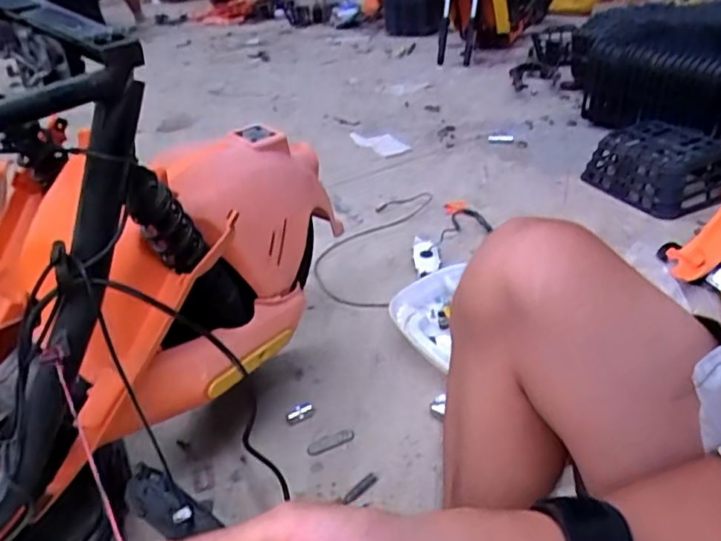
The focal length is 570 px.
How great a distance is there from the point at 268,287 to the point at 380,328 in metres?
0.39

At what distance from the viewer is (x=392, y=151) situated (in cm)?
198.5

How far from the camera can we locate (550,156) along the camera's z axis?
67.17 inches

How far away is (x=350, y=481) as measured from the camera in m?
0.77

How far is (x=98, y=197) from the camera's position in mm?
494

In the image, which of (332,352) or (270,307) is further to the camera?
(332,352)

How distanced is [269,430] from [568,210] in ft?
3.07

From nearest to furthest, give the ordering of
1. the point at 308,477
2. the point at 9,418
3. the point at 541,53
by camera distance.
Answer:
the point at 9,418 → the point at 308,477 → the point at 541,53

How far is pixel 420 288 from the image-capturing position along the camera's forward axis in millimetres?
1092

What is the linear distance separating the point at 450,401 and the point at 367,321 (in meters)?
0.64

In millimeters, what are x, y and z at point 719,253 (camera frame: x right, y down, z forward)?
(636, -30, 978)

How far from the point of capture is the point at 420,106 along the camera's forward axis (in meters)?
2.39

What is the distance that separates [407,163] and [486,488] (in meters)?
1.51

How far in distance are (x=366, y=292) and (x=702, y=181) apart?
0.82 metres

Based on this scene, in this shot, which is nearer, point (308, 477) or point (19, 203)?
point (19, 203)

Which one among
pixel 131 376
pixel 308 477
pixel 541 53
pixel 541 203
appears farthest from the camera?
pixel 541 53

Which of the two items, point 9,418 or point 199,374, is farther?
point 199,374

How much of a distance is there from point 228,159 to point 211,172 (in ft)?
0.09

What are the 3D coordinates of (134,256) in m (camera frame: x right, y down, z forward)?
(-0.212, -0.013, 0.550)

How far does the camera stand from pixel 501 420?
41.2 centimetres

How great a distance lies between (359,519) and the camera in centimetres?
23.2

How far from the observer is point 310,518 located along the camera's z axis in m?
0.23

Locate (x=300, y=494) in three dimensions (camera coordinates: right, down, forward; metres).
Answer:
(-0.078, 0.294, 0.755)
